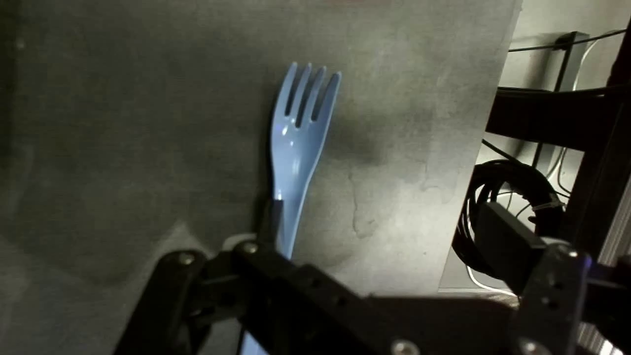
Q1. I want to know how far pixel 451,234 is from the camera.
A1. 21.9 cm

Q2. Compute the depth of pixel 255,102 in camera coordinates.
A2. 16.8 cm

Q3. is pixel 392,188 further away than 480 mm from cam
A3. No

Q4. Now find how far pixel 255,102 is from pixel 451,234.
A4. 14.0 cm

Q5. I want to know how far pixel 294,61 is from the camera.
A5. 16.8 cm

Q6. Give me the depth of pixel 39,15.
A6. 13.8 cm

